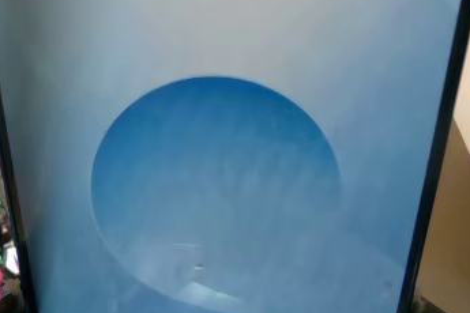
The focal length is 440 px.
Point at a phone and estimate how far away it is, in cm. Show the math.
Location: (224, 51)
Edge pixels: (2, 159), (440, 159)
Size in pixels = 440 - 2 = 438 px
True size ~ 7.6 cm
Depth = focal length * true size / size in pixels = 440 * 7.6 / 438 = 7.6 cm
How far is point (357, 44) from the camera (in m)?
0.070
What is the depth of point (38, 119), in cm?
7.5
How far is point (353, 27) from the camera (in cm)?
6.9
